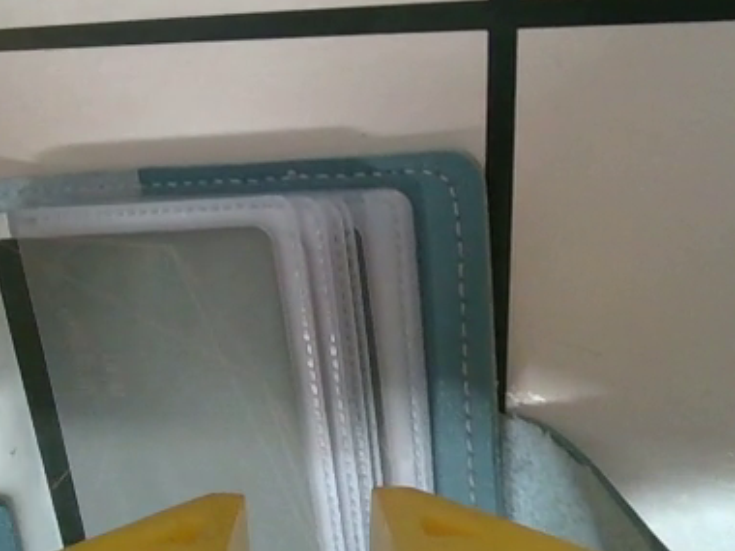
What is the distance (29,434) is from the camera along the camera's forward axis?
139 millimetres

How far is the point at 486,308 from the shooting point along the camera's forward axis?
4.38 inches

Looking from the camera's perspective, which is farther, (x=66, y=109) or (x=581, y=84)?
(x=66, y=109)

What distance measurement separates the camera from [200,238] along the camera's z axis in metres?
0.116

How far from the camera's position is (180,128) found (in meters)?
0.124

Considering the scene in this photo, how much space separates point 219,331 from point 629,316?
0.198ft

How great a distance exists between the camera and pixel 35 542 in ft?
0.486

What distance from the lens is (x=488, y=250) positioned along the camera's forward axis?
0.109 metres

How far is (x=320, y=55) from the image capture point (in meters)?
0.112

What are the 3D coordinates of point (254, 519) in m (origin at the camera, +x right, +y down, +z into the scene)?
(-0.019, 0.041, 0.129)

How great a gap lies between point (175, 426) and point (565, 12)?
0.290ft

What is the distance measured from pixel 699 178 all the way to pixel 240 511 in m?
0.070

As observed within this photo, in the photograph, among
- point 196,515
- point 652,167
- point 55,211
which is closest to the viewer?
point 196,515

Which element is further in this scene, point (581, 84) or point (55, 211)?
point (55, 211)

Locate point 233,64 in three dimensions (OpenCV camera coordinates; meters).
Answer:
(-0.021, -0.033, 0.117)

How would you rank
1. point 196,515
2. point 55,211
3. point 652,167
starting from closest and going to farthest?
point 196,515 → point 652,167 → point 55,211

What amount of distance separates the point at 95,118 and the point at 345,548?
0.276 feet

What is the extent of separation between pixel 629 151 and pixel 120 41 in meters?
0.081

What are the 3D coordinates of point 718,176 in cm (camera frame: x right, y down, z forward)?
(4.4, -1.2, 10.0)

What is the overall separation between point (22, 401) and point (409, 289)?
0.078 metres

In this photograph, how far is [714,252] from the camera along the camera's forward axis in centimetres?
10.3

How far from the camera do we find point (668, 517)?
116mm

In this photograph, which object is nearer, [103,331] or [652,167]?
[652,167]
